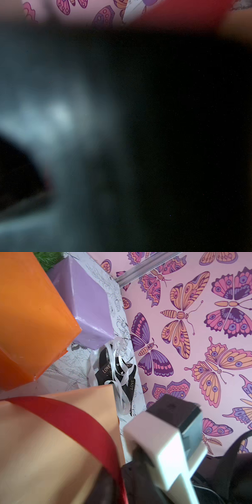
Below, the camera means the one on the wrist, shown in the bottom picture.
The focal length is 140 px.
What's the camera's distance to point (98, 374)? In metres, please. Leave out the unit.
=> 0.370
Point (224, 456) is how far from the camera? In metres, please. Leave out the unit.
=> 0.160
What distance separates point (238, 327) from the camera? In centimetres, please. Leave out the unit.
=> 53.8
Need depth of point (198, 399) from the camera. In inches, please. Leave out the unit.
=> 24.8
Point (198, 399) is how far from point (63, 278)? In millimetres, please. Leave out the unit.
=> 631
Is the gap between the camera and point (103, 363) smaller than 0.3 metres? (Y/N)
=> N
